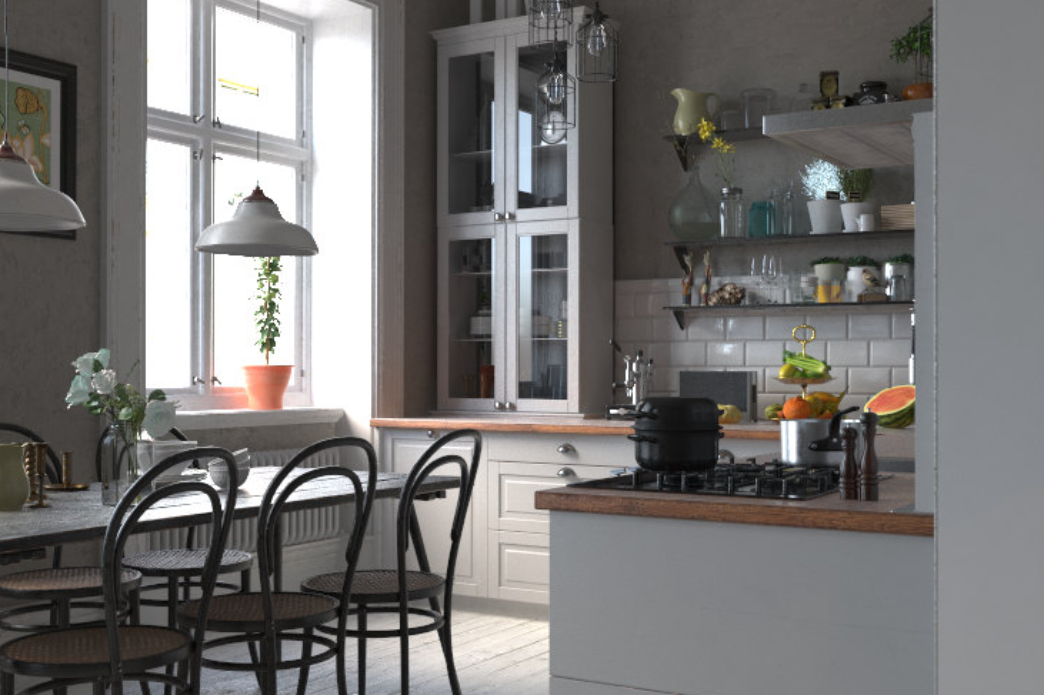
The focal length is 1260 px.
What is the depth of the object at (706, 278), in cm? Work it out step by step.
Endpoints: (710, 249), (703, 305)
True size ≈ 26.0 cm
Size in the image = √((710 − 703)² + (305 − 249)²) = 56 px
Distance from the camera = focal length × true size ÷ size in the image = 1260 × 26.0 ÷ 56 = 585.0 cm
